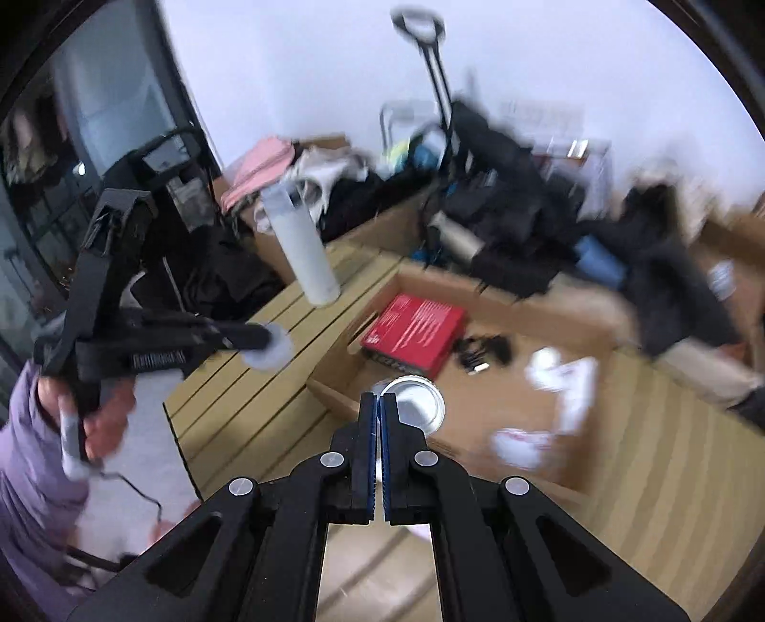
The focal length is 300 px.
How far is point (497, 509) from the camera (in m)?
0.06
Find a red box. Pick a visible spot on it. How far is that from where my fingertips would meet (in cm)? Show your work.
Where the fingertips would meet: at (379, 405), depth ≈ 12.9 cm
Red box: at (412, 335), depth ≈ 37.0 cm
Ahead = object depth − fingertip depth = 37.0 − 12.9 = 24.1 cm
Right of the fingertips ≈ 4.4 cm
Down from the fingertips ≈ -2.2 cm
Straight-line distance = √(ahead² + right² + down²) = √(24.1² + 4.4² + (-2.2)²) = 24.6 cm
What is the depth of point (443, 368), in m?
0.37
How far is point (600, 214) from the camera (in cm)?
55.7
